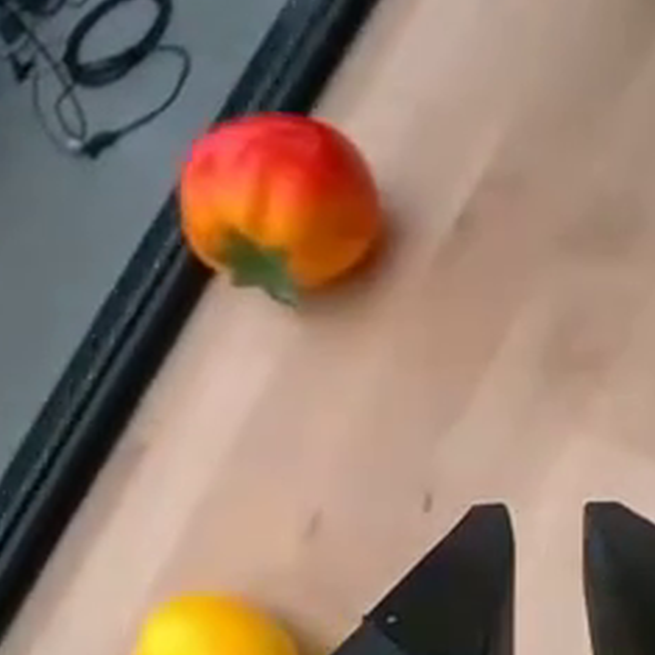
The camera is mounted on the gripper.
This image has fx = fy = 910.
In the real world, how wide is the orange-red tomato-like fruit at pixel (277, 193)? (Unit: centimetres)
7.8 cm wide.
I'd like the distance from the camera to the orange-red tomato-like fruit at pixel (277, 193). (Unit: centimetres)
Approximately 35.4 cm.
